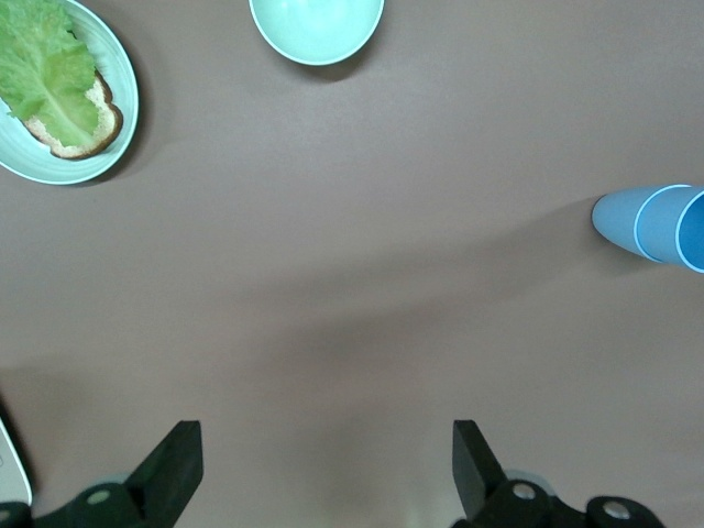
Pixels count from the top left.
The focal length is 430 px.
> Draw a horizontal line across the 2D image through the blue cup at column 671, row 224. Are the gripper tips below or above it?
Below
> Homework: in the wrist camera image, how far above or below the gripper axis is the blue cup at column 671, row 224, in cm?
Up 8.2 cm
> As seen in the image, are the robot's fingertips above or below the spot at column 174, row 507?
Above
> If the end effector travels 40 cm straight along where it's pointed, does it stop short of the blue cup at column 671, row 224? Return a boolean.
False
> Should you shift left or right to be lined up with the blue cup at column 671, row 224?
Right
